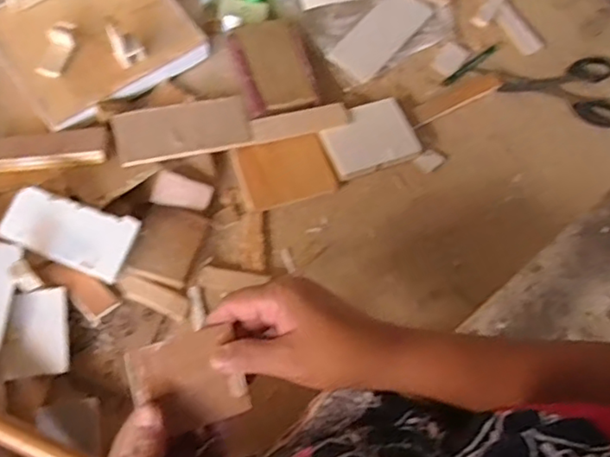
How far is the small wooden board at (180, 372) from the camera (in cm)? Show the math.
Opposite edges: (135, 405), (245, 376)
True size ≈ 7.6 cm
Apparent size = √((245 − 135)² + (405 − 376)²) = 114 px
Focal length ≈ 600 px
Depth = focal length × true size / apparent size = 600 × 7.6 / 114 = 40.0 cm
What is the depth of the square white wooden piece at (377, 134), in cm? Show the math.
Opposite edges: (326, 153), (411, 125)
True size ≈ 8.4 cm
Apparent size = √((411 − 326)² + (153 − 125)²) = 89 px
Depth = focal length × true size / apparent size = 600 × 8.4 / 89 = 56.6 cm
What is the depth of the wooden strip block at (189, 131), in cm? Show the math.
Opposite edges: (114, 142), (248, 119)
True size ≈ 12.6 cm
Apparent size = √((248 − 114)² + (142 − 119)²) = 136 px
Depth = focal length × true size / apparent size = 600 × 12.6 / 136 = 55.6 cm
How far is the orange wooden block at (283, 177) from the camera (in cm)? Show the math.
Opposite edges: (238, 185), (329, 159)
True size ≈ 8.8 cm
Apparent size = √((329 − 238)² + (185 − 159)²) = 95 px
Depth = focal length × true size / apparent size = 600 × 8.8 / 95 = 55.6 cm
